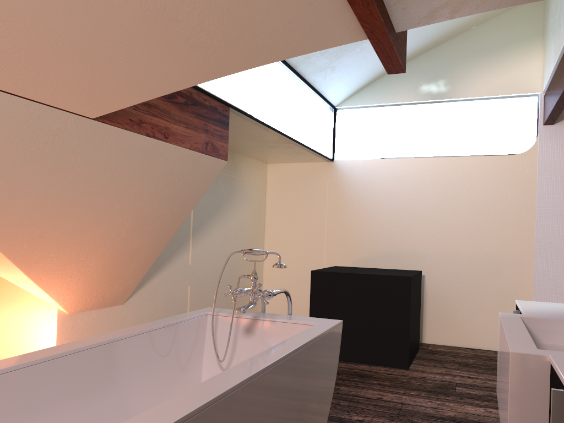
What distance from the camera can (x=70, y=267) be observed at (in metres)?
2.68

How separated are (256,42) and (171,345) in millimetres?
1438

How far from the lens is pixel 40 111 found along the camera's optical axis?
72.8 inches

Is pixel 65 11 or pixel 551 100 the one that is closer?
pixel 65 11

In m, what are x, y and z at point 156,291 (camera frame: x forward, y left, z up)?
(3.83, 0.99, -0.47)

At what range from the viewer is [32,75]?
1679 mm

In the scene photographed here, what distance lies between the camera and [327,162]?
5.46m

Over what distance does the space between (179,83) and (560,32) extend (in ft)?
10.3

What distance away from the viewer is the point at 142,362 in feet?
7.02

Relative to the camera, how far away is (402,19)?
7.77 feet

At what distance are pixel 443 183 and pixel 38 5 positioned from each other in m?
4.28

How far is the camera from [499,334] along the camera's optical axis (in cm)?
159

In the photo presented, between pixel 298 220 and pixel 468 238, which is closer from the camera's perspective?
pixel 468 238

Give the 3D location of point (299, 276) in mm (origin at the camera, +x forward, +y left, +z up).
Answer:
(5558, -198, -521)

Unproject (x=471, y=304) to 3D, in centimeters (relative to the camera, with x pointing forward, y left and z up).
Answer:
(488, -190, -73)

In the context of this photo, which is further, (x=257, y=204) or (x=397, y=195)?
(x=257, y=204)

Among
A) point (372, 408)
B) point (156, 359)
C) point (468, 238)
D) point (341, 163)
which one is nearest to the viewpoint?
point (156, 359)

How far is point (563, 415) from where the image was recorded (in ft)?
2.85

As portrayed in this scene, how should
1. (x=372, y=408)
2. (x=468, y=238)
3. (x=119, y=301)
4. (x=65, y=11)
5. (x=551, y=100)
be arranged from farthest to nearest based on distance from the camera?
1. (x=468, y=238)
2. (x=551, y=100)
3. (x=119, y=301)
4. (x=372, y=408)
5. (x=65, y=11)

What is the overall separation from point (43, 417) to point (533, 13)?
5309 millimetres

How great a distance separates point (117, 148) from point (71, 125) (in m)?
0.32

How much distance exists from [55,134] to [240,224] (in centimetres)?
322

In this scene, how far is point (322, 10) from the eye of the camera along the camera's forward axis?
2.05 m
